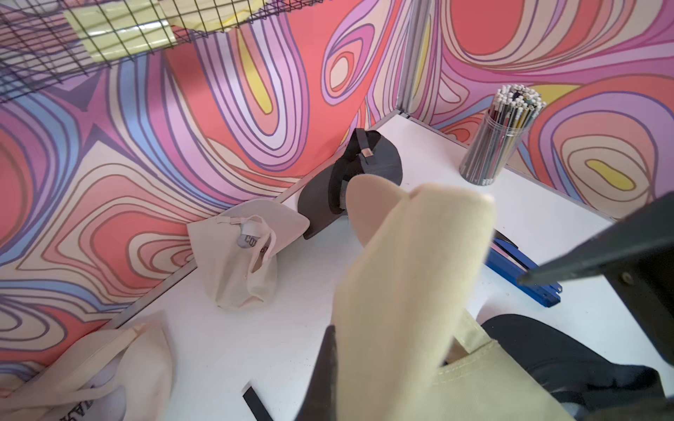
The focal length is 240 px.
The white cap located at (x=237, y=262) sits 45.4 cm from the camera.
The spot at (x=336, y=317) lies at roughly 8.8 cm from the camera.
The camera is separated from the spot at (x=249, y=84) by 40.7 cm.
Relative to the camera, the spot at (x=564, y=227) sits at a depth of 49.3 cm.
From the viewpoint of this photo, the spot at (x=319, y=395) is 6.5 cm away.
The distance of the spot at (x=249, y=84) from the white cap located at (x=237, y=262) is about 30.5 cm.
